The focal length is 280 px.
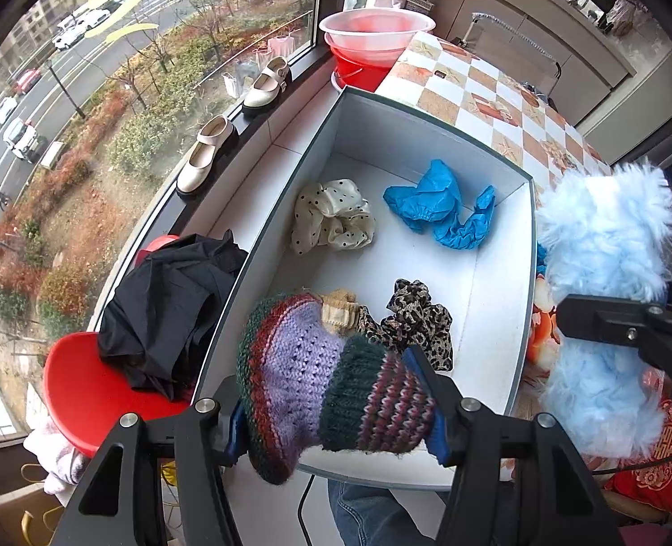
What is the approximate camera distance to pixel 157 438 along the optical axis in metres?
0.06

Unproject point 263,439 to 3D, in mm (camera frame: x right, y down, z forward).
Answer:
(-22, 50, 70)

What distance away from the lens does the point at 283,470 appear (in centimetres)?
7.2

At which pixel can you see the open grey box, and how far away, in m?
[526,263], 0.195 m

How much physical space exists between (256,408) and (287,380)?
0.044 ft

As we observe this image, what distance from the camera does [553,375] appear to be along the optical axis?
9.0 cm

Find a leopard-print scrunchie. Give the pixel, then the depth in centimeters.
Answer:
(416, 319), 20.9 centimeters

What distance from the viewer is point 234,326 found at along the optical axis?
0.551 ft

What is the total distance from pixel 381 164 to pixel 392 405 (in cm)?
27.2

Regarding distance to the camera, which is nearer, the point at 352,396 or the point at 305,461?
the point at 352,396

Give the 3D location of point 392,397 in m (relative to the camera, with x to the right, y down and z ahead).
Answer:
(0.018, 0.039, 0.078)

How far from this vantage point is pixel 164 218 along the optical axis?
62.0 centimetres

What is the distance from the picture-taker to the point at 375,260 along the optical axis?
0.880 feet

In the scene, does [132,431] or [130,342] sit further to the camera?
[130,342]

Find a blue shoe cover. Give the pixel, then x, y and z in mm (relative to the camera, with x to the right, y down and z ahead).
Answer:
(443, 209), at (101, -61, 243)

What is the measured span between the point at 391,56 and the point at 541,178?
25.32 inches

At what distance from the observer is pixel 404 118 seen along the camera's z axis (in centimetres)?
22.0

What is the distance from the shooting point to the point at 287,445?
0.07 meters

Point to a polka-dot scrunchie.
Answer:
(333, 216)

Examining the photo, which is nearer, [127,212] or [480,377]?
[480,377]

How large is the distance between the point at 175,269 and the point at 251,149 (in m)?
0.57
